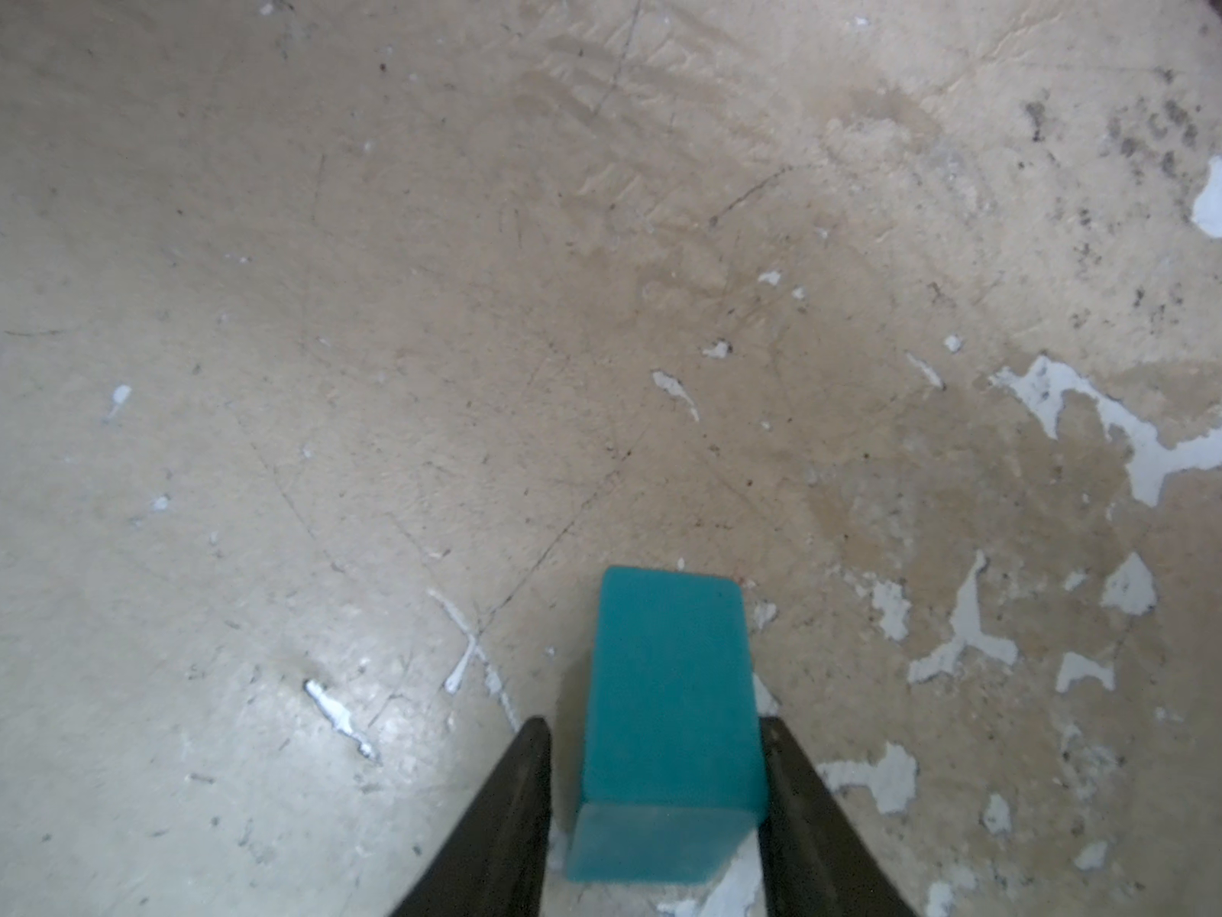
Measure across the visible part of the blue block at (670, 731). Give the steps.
Real span ≈ 2.9 cm
Opposite edges: (586, 721), (761, 743)
Span in the image = √((761 - 586)² + (743 - 721)²) = 176 px
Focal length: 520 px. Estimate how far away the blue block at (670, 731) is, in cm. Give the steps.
Depth = focal length · real span / span in the image = 520 · 2.9 / 176 = 8.6 cm
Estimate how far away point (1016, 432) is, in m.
0.12
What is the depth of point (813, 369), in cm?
11.6
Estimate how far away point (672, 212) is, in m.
0.11
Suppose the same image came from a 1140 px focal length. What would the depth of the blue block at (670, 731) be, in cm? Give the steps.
Depth = focal length · real span / span in the image = 1140 · 2.9 / 176 = 18.8 cm
